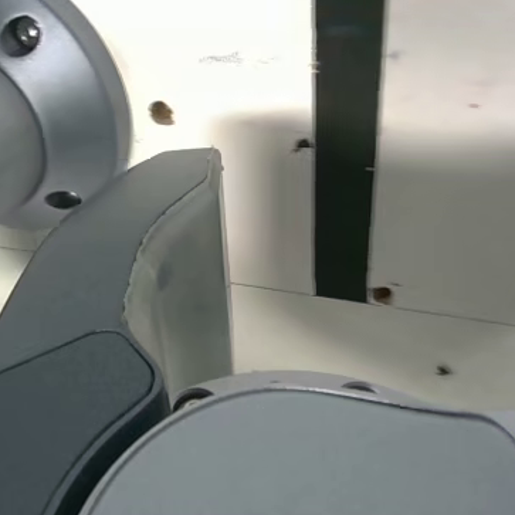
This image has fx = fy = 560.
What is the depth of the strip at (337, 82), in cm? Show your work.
Real span ≈ 1.9 cm
Opposite edges: (314, 82), (381, 83)
Span in the image = √((381 - 314)² + (83 - 82)²) = 67 px
Distance from the camera = focal length · real span / span in the image = 560 · 1.9 / 67 = 15.9 cm
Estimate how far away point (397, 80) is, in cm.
16.1
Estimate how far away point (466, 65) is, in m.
0.153
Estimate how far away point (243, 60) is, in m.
0.172
